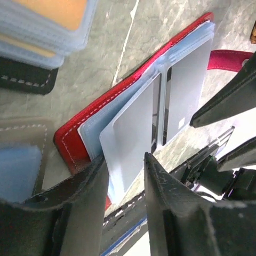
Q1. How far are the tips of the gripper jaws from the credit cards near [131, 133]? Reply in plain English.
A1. The fingertips are 1.5 centimetres from the credit cards near [131, 133].

